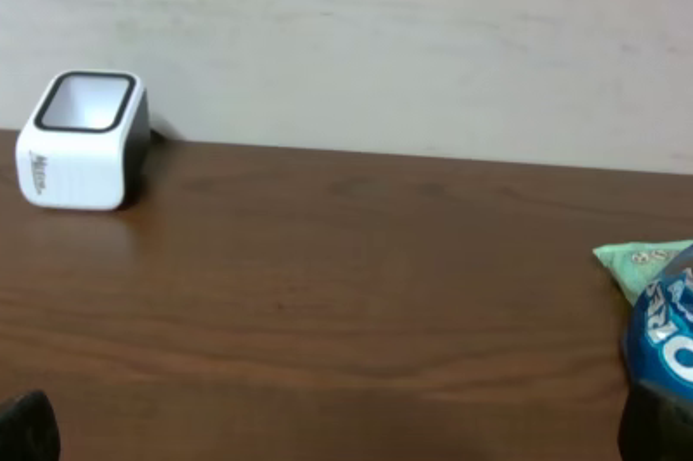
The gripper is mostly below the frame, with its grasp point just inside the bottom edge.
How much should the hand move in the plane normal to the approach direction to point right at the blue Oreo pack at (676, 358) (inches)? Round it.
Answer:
right: 8 in and down: 5 in
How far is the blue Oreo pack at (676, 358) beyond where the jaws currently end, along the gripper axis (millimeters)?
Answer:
around 184 mm
